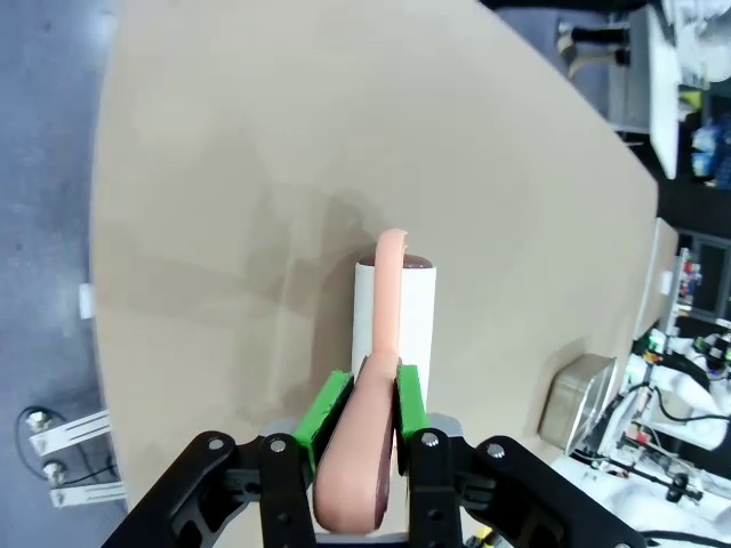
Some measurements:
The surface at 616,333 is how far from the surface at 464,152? 70.9 centimeters or so.
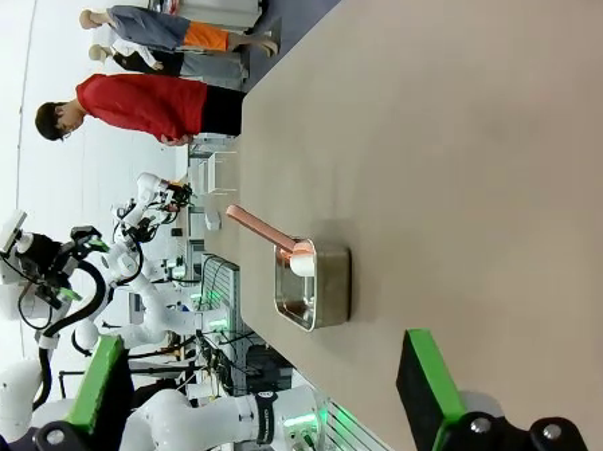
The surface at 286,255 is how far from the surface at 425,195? 32.6 centimeters or so.
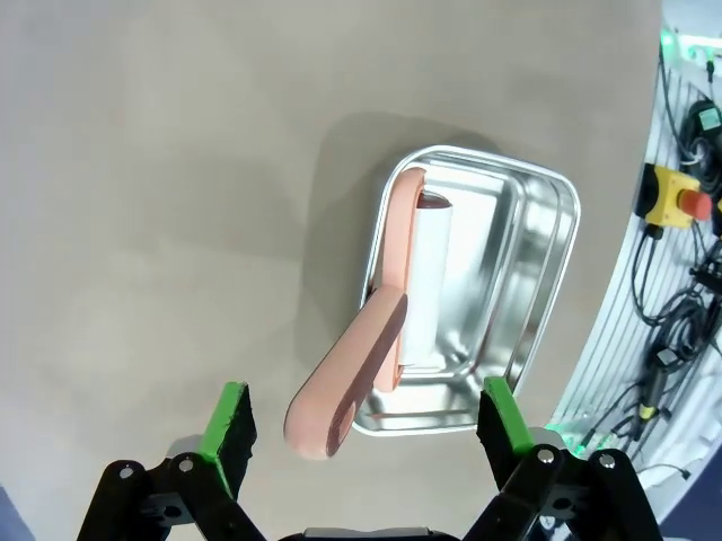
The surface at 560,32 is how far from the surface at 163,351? 35.9 centimeters or so.
